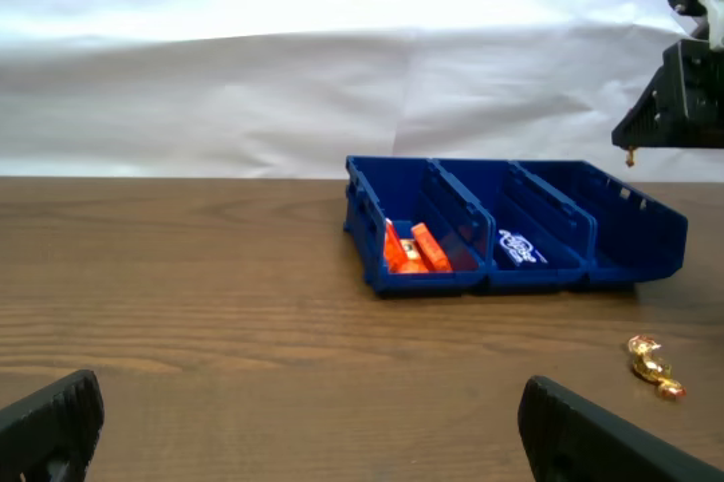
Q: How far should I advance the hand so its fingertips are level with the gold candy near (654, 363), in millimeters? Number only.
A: 204
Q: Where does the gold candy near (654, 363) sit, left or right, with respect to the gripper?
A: right
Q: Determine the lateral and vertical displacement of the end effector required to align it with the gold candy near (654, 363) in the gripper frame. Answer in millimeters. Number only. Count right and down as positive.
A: [262, 160]
